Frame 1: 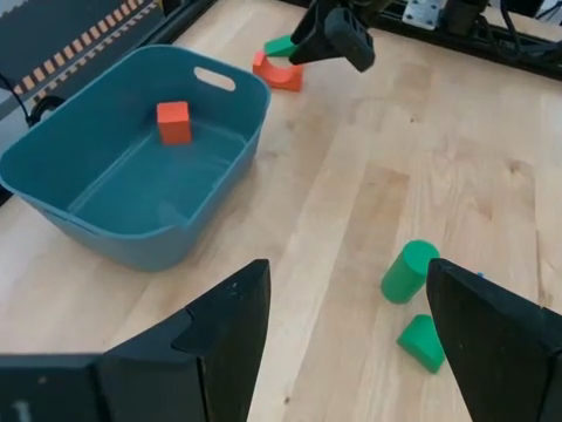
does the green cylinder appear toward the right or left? right
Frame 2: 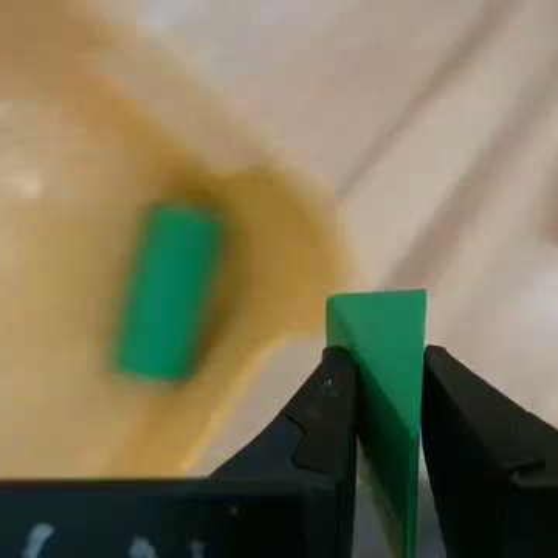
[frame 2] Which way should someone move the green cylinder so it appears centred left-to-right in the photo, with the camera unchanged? right
